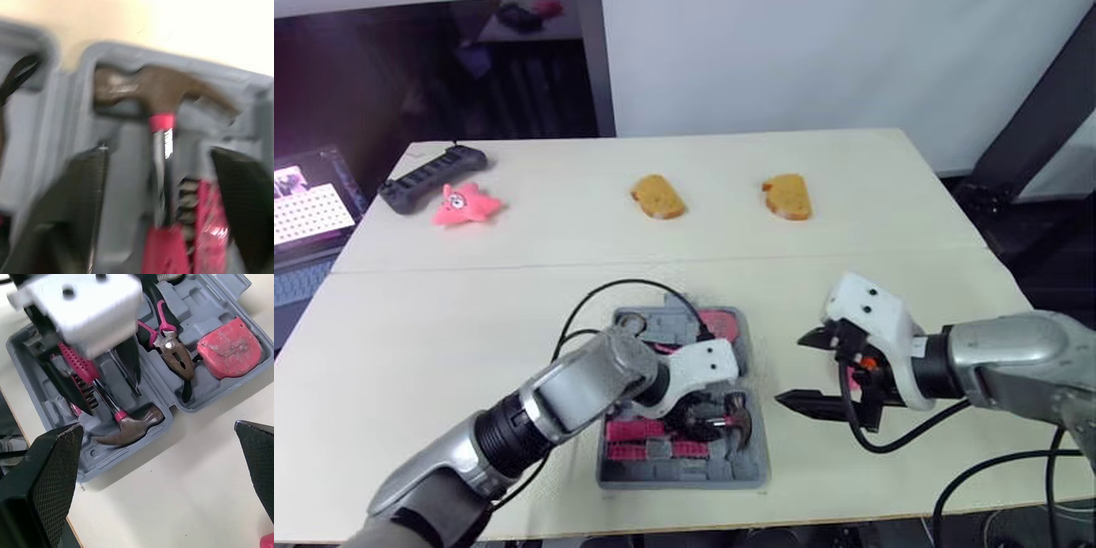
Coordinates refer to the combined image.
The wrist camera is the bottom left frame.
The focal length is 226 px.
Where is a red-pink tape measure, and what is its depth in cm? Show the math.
Location: (230, 347)
Endpoints: (206, 366), (255, 336)
Size in pixels = √((255 − 206)² + (366 − 336)²) = 57 px
Actual size ≈ 5.9 cm
Distance from the camera = focal length × actual size / size in pixels = 226 × 5.9 / 57 = 23.4 cm
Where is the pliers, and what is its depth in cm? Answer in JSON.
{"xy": [171, 354], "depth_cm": 24.3}
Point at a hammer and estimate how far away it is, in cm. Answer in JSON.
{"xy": [128, 430], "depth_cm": 22.7}
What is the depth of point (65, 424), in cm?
24.4
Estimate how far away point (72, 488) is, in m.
0.085
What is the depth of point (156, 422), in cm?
22.8
